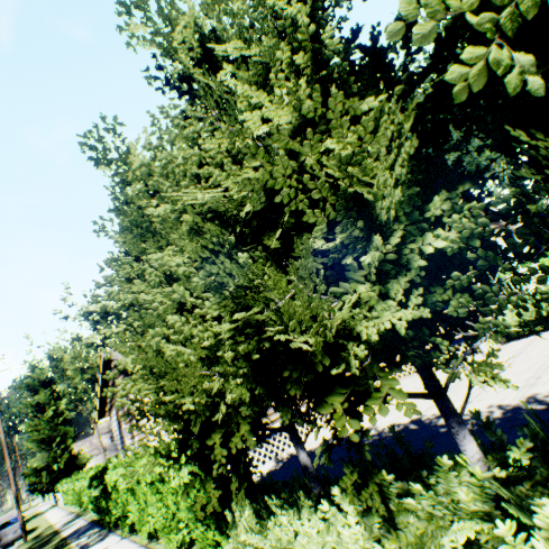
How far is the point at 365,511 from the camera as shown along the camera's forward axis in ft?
13.4

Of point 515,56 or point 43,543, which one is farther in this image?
point 43,543

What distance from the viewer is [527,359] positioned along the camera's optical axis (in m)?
10.8

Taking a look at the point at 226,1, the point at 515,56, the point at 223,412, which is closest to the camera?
the point at 515,56

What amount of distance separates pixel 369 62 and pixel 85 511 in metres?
30.2

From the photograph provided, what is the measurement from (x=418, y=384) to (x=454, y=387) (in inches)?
122

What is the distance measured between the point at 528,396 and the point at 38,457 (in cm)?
4972

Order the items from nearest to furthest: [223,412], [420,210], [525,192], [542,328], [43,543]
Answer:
1. [525,192]
2. [420,210]
3. [223,412]
4. [542,328]
5. [43,543]

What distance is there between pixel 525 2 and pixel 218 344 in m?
4.13

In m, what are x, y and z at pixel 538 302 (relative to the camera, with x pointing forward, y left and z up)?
(1.83, -1.33, -0.14)

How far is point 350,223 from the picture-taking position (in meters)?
2.62

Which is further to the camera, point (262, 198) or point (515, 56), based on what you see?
point (262, 198)

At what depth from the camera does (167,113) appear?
2.73 metres

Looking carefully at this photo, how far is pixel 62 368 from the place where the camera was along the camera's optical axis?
223 feet

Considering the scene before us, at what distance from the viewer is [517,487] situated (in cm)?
308

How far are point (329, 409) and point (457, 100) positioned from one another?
2.47 meters

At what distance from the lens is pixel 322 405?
2.98m

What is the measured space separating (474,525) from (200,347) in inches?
141

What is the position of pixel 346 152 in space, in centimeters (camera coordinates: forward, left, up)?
(234, -47, 81)

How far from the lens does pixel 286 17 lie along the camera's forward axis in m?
2.83

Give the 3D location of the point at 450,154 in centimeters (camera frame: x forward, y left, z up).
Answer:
(2457, -1212, 831)

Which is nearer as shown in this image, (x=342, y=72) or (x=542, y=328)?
(x=342, y=72)

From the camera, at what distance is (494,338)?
2.83 meters
